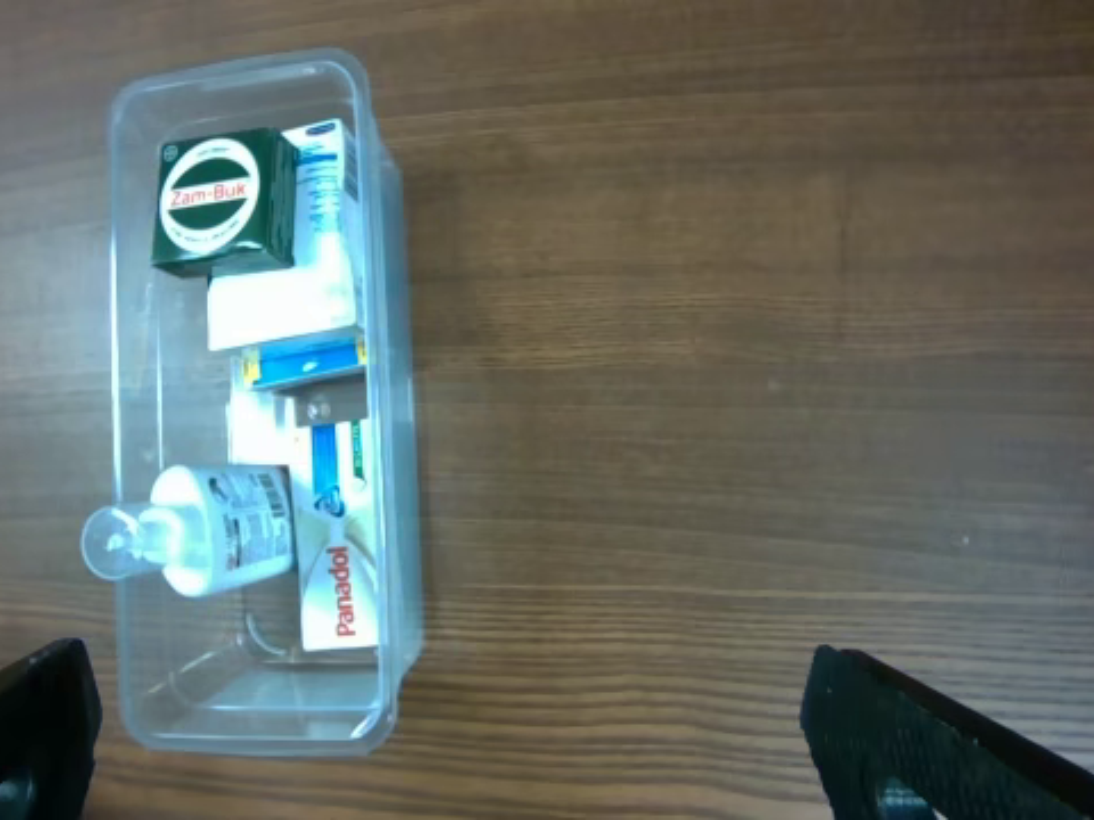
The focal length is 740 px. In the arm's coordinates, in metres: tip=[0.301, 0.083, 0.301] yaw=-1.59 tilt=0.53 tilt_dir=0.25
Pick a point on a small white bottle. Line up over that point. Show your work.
Small white bottle: pixel (210, 534)
Spot straight below the gripper: (560, 518)
Gap right in the image ~ -0.155 m
Gap up in the image ~ -0.004 m
Image right, in the arm's axes = (cos(yaw), sin(yaw)) = (cos(-1.59), sin(-1.59)) = (-0.019, -1.000)
Image up, in the arm's axes = (-sin(yaw), cos(yaw)) = (1.000, -0.019)
Move = gap right * image right + gap up * image up = -0.155 * (-0.019, -1.000) + (-0.004) * (1.000, -0.019) = (-0.001, 0.155) m
Goal = tip + move = (0.301, 0.083) + (-0.001, 0.155) = (0.300, 0.238) m
Distance to move = sqrt((-0.001)**2 + 0.155**2) = 0.155 m
Lined up to begin with (within 0.02 m)? 0.155 >= 0.02, so no
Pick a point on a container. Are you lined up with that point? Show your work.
Container: pixel (226, 691)
Spot straight below the gripper: (560, 518)
Gap right in the image ~ -0.172 m
Gap up in the image ~ -0.090 m
Image right, in the arm's axes = (cos(yaw), sin(yaw)) = (cos(-1.59), sin(-1.59)) = (-0.019, -1.000)
Image up, in the arm's axes = (-sin(yaw), cos(yaw)) = (1.000, -0.019)
Move = gap right * image right + gap up * image up = -0.172 * (-0.019, -1.000) + (-0.090) * (1.000, -0.019) = (-0.087, 0.174) m
Goal = tip + move = (0.301, 0.083) + (-0.087, 0.174) = (0.214, 0.257) m
Distance to move = sqrt((-0.087)**2 + 0.174**2) = 0.195 m
Lined up (within 0.02 m)? 0.195 >= 0.02, so no
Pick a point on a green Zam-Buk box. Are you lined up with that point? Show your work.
Green Zam-Buk box: pixel (226, 183)
Spot straight below the gripper: (560, 518)
Gap right in the image ~ -0.150 m
Gap up in the image ~ 0.159 m
Image right, in the arm's axes = (cos(yaw), sin(yaw)) = (cos(-1.59), sin(-1.59)) = (-0.019, -1.000)
Image up, in the arm's axes = (-sin(yaw), cos(yaw)) = (1.000, -0.019)
Move = gap right * image right + gap up * image up = -0.150 * (-0.019, -1.000) + 0.159 * (1.000, -0.019) = (0.162, 0.147) m
Goal = tip + move = (0.301, 0.083) + (0.162, 0.147) = (0.463, 0.230) m
Distance to move = sqrt(0.162**2 + 0.147**2) = 0.219 m
Lined up (within 0.02 m)? 0.219 >= 0.02, so no
